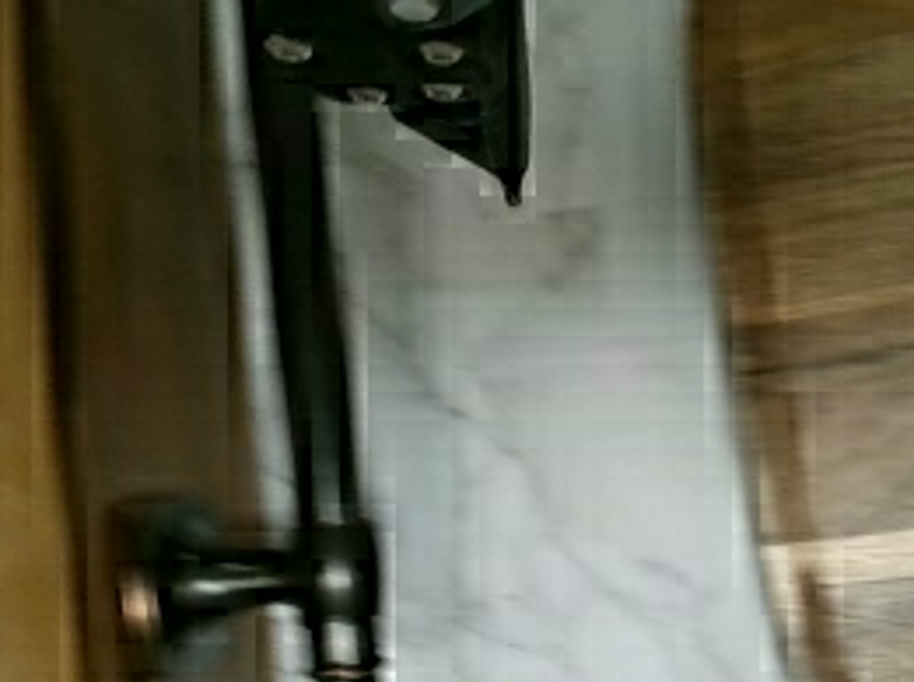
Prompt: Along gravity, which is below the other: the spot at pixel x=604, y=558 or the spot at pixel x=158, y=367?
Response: the spot at pixel x=604, y=558

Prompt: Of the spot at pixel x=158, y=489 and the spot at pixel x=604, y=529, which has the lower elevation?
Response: the spot at pixel x=604, y=529

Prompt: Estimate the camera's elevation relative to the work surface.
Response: approximately 37.3 centimeters

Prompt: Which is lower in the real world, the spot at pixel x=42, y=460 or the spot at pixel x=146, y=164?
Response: the spot at pixel x=146, y=164

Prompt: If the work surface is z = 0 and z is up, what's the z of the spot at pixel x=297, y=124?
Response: approximately 8.4 centimeters

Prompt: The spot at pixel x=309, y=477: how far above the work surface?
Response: approximately 8.4 centimeters

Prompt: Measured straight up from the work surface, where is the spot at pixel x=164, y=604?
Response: approximately 9.8 centimeters

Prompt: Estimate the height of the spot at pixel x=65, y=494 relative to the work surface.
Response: approximately 12.5 centimeters

